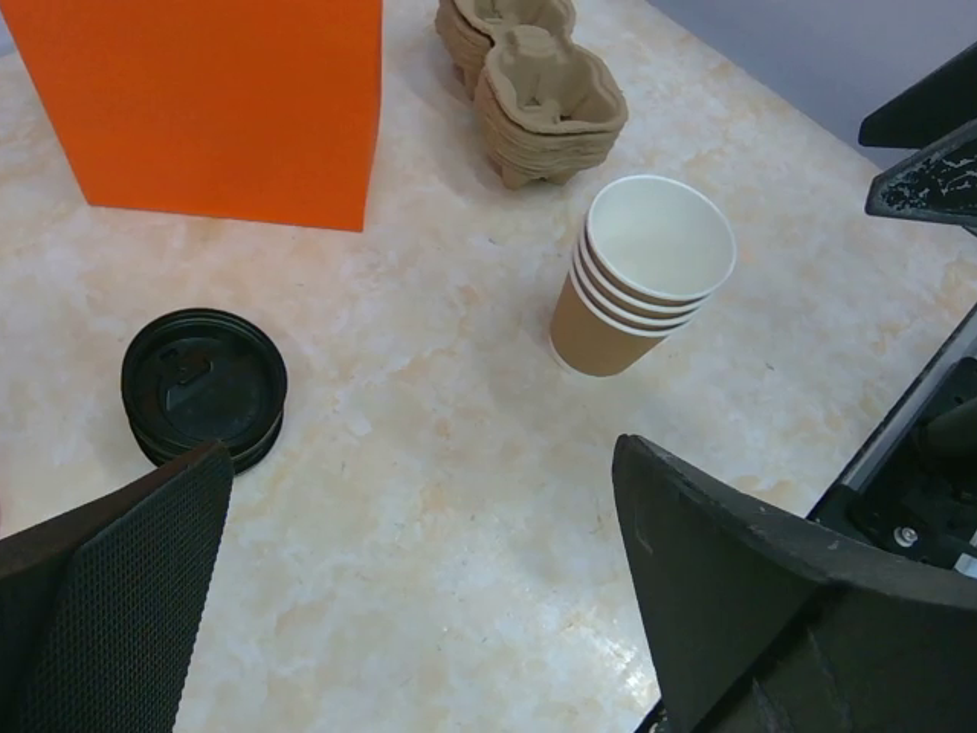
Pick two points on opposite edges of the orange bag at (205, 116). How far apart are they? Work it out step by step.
Real size ≈ 21.5 cm
Endpoints: (49, 116), (379, 116)
Apparent size = 379 − 49 = 330 px
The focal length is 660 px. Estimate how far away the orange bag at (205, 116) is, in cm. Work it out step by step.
Distance = focal length × real size ÷ apparent size = 660 × 21.5 ÷ 330 = 43.0 cm
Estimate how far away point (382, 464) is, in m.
0.433
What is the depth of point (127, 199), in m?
0.494
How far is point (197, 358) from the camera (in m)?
0.396
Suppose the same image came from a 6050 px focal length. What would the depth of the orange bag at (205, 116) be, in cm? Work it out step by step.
Distance = focal length × real size ÷ apparent size = 6050 × 21.5 ÷ 330 = 394.2 cm
